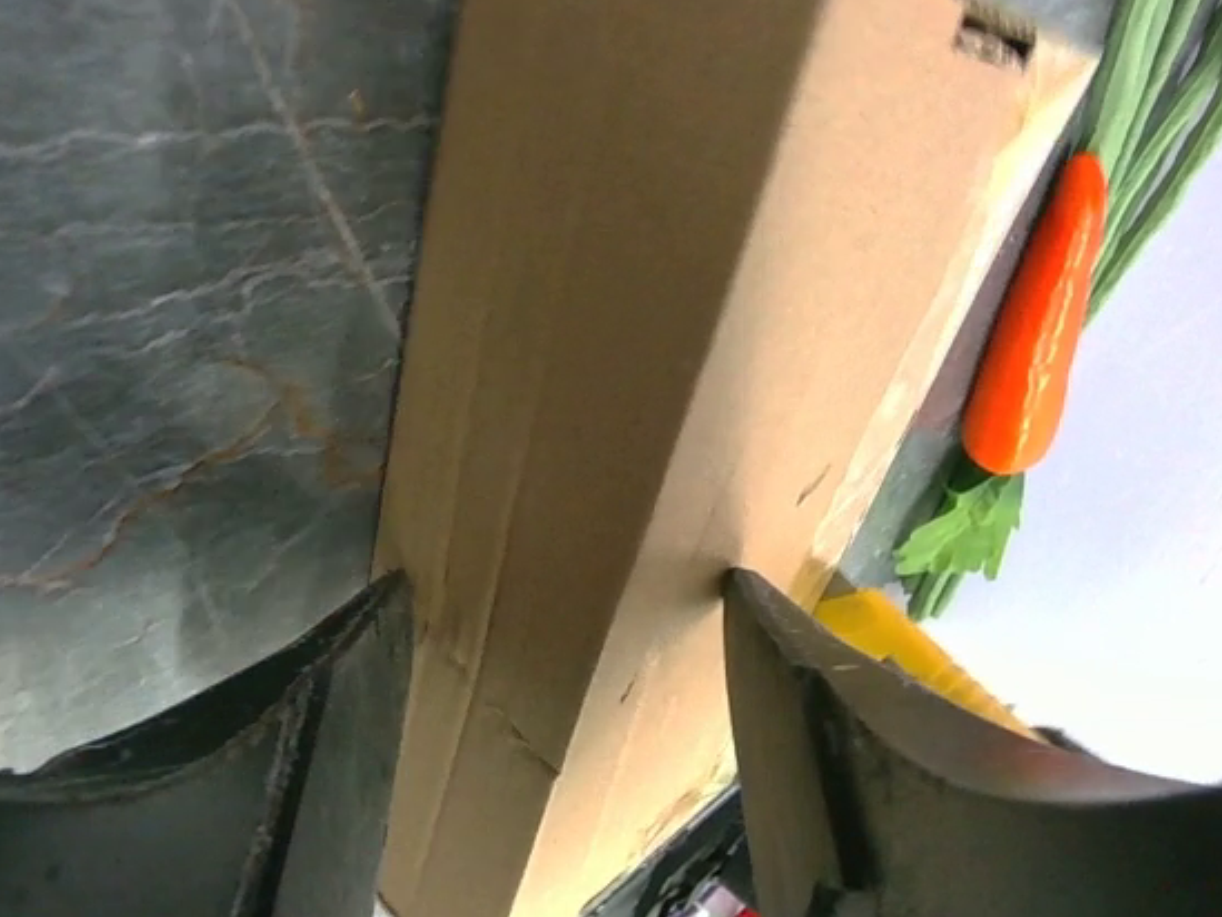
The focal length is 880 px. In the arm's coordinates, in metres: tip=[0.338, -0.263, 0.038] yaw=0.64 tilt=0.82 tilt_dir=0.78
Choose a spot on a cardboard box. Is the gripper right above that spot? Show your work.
Cardboard box: at (715, 156)
Spot straight below the gripper: (565, 596)
Gap right in the image ≈ 0.007 m
Gap up in the image ≈ 0.080 m
Image right, in the arm's axes = (cos(yaw), sin(yaw)) = (cos(0.64), sin(0.64)) = (0.802, 0.597)
Image up, in the arm's axes = (-sin(yaw), cos(yaw)) = (-0.597, 0.802)
Move = gap right * image right + gap up * image up = 0.007 * (0.802, 0.597) + 0.080 * (-0.597, 0.802) = (-0.042, 0.068) m
Target = tip + move = (0.338, -0.263) + (-0.042, 0.068) = (0.296, -0.195) m
Length of the move = sqrt((-0.042)^2 + 0.068^2) = 0.080 m
Lined up (within 0.02 m)? 0.080 >= 0.02, so no
